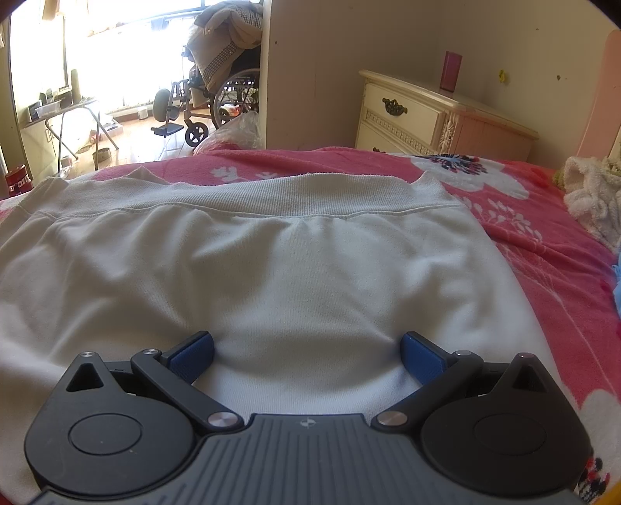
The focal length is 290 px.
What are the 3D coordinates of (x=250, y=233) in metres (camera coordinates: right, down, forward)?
(-0.037, -0.021, 0.185)

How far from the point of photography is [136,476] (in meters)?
0.036

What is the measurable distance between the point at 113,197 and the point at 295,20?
1147 millimetres

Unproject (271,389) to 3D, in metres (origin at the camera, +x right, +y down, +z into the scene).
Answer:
(-0.017, 0.057, 0.126)

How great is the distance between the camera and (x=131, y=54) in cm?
183.5

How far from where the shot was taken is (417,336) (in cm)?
12.9

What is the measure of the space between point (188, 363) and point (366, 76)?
1123mm

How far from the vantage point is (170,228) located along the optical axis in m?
0.176

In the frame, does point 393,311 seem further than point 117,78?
No

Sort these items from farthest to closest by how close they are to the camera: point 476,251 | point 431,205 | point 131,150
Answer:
point 131,150
point 431,205
point 476,251

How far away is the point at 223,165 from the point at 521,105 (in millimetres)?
1041

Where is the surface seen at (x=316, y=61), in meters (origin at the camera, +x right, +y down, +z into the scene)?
(0.036, -0.862, 1.001)

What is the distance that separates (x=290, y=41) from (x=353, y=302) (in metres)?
1.223

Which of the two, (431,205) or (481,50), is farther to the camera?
(481,50)

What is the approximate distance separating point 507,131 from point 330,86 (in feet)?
2.555

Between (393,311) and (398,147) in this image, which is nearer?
(393,311)

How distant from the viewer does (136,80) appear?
6.733ft

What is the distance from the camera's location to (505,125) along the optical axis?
596mm

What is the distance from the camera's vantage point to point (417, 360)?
0.117 m

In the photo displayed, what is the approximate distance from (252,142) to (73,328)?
4.549 feet

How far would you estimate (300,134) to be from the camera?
1.233 meters

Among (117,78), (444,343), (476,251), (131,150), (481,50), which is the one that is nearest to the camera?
(444,343)

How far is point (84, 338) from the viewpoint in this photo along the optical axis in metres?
0.124
